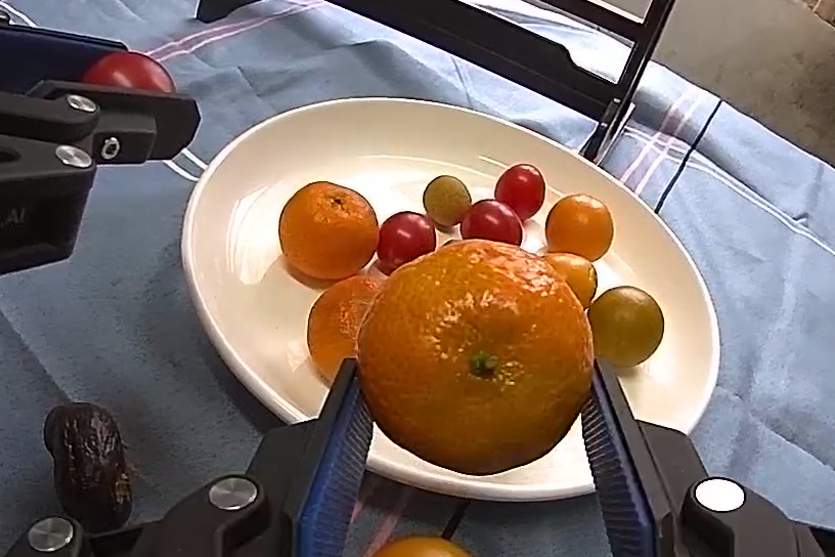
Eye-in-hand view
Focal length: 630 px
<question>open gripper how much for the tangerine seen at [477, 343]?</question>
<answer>4.1cm</answer>
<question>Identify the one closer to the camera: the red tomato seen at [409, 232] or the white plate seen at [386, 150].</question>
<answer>the red tomato</answer>
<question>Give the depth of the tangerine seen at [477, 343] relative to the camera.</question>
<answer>10.0cm</answer>
